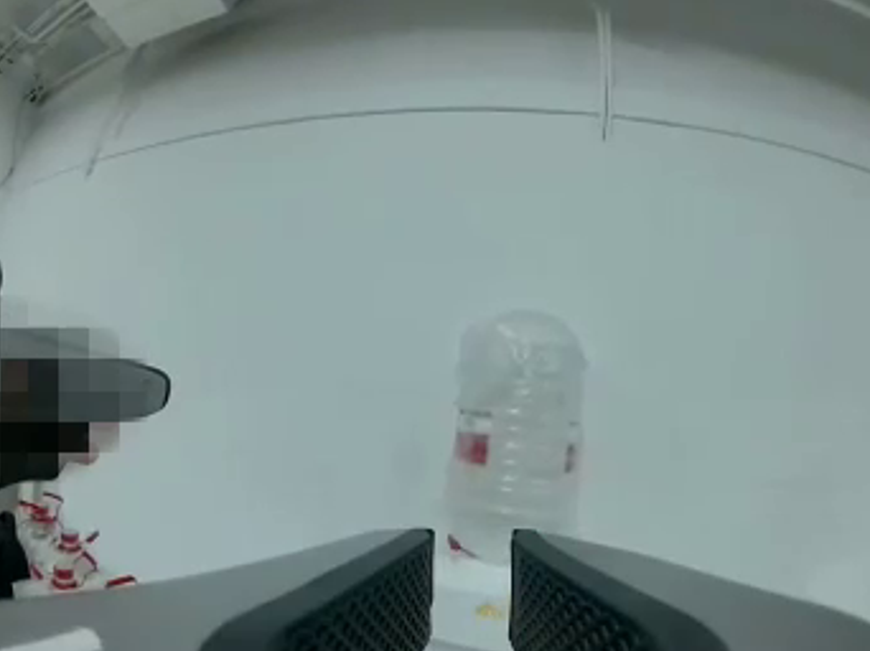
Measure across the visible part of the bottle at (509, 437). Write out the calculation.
Real size ~ 22.8 cm
Opposite edges: (455, 434), (579, 443)
Size in the image = sqrt((579 - 455)**2 + (443 - 434)**2) = 124 px
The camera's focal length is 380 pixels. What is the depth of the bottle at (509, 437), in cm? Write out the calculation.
Distance from the camera = focal length * real size / size in the image = 380 * 22.8 / 124 = 69.9 cm
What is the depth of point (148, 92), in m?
1.60
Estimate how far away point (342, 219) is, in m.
1.11
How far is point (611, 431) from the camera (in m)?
0.85
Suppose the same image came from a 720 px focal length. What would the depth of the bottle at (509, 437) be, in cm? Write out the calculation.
Distance from the camera = focal length * real size / size in the image = 720 * 22.8 / 124 = 132.4 cm
